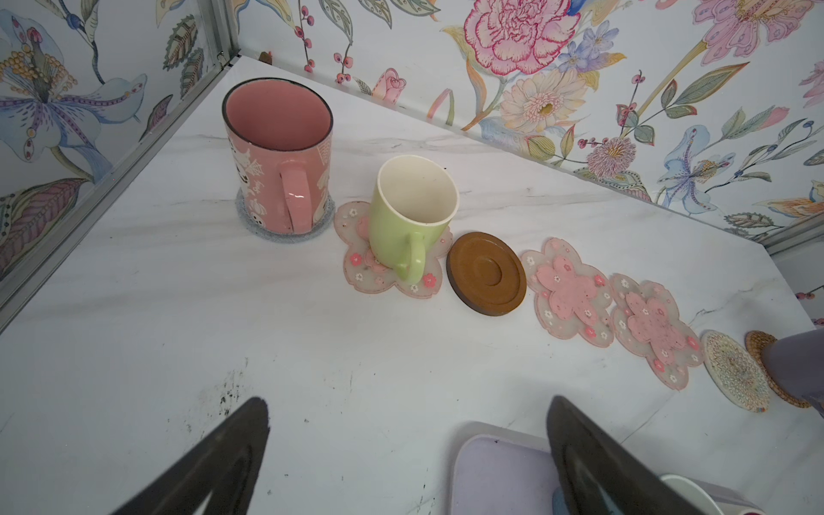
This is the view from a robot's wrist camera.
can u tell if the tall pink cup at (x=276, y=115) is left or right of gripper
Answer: left
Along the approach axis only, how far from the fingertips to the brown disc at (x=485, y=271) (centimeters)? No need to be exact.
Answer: 26
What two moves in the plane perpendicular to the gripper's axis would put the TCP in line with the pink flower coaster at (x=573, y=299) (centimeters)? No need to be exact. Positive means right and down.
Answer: (23, 15)
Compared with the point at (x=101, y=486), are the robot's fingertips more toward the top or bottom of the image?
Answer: top
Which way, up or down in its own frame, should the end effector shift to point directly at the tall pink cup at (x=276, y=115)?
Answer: up
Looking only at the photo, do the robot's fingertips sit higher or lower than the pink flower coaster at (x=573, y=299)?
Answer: lower
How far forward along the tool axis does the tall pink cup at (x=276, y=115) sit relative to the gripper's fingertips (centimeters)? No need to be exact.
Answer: 25
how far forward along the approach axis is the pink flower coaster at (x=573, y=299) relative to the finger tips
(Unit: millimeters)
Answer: 267
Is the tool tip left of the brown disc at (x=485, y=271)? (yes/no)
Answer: yes
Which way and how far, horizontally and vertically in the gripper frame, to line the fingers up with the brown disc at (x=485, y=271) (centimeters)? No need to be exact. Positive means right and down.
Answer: (10, 10)
